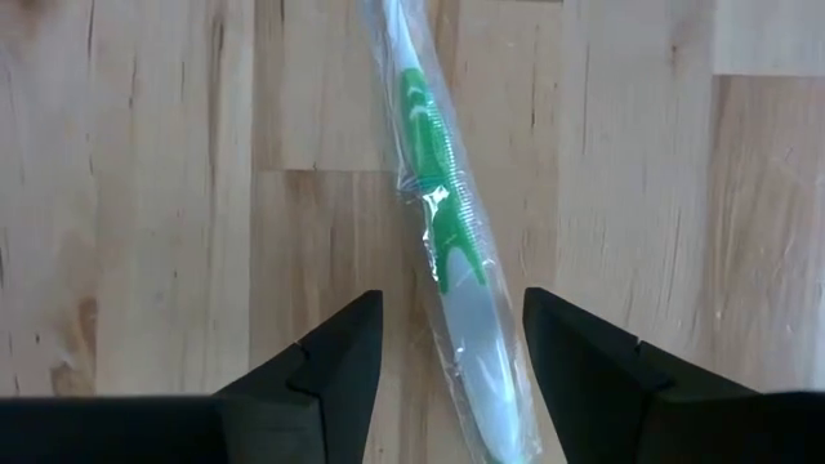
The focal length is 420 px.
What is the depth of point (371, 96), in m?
0.118
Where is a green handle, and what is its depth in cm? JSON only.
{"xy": [428, 143], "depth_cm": 11.2}
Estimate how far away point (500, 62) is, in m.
0.118
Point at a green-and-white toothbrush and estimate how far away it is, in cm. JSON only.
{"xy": [471, 295], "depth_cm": 11.4}
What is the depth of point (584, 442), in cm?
7.5
